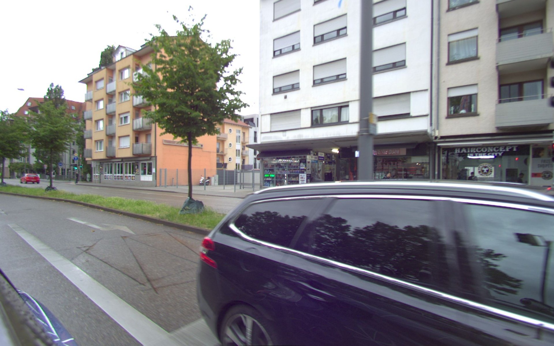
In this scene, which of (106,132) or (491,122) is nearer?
(491,122)

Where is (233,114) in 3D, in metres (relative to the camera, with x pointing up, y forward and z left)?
(1.86, 9.46, 1.28)

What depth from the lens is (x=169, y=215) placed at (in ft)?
30.0

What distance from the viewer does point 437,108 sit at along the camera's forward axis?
15.9 m

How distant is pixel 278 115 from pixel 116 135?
26238 millimetres

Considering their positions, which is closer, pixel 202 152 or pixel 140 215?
pixel 140 215

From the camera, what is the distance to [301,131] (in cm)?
2142

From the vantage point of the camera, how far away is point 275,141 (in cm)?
2294

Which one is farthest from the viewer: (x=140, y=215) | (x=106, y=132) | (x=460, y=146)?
(x=106, y=132)

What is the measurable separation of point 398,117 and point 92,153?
4325cm

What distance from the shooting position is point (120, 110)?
37.6 m

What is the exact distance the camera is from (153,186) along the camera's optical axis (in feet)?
113

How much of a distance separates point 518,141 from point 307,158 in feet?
39.6

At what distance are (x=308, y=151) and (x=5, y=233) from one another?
1652 centimetres

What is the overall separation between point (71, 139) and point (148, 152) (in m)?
15.0

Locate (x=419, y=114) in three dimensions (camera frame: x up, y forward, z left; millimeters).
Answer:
(3221, 16524, -8439)

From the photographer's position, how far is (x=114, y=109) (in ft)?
128

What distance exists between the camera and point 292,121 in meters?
22.1

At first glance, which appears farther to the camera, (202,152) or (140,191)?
(202,152)

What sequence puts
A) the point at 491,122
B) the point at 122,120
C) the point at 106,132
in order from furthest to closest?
the point at 106,132 → the point at 122,120 → the point at 491,122

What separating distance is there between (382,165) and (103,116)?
124 ft

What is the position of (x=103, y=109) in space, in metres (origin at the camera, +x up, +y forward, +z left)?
(8.57, 40.87, 24.05)

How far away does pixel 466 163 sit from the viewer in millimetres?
25281
